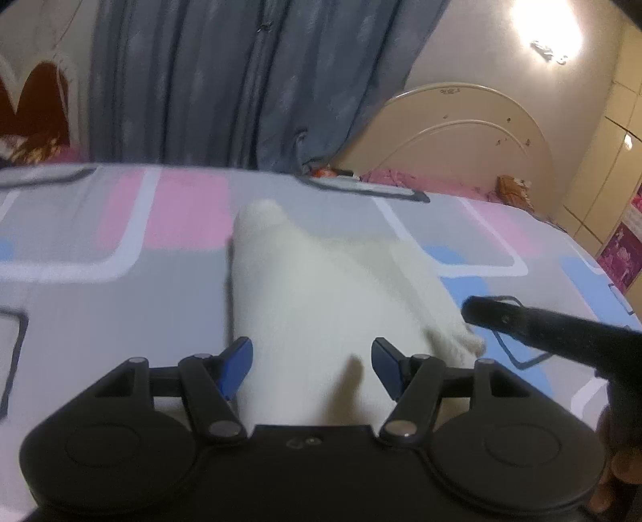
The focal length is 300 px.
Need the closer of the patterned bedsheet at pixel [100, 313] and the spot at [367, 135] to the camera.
The patterned bedsheet at pixel [100, 313].
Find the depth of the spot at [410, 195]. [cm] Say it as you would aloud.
Fifty centimetres.
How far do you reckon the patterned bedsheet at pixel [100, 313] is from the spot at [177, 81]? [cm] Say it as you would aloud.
One hundred seven centimetres.
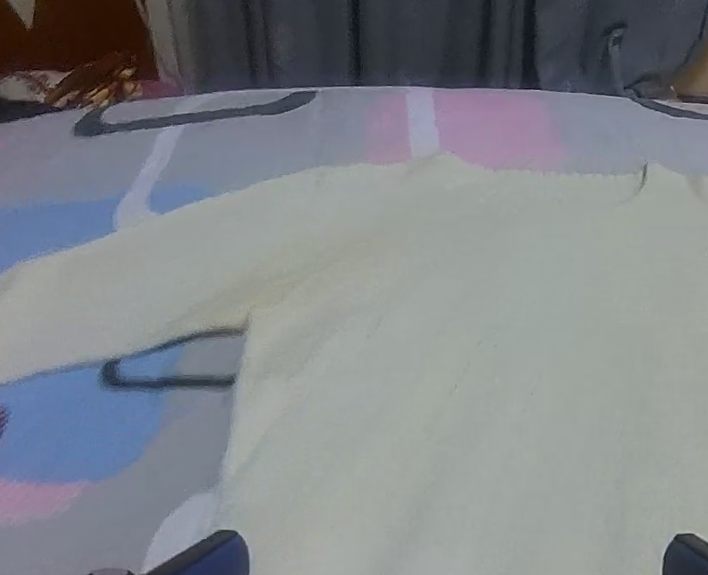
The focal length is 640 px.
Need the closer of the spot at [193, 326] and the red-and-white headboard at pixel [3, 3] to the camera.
The spot at [193, 326].
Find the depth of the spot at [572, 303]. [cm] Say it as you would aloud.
Thirty-three centimetres.
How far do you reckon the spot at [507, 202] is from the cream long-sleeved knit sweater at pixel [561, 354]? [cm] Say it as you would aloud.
Fourteen centimetres.
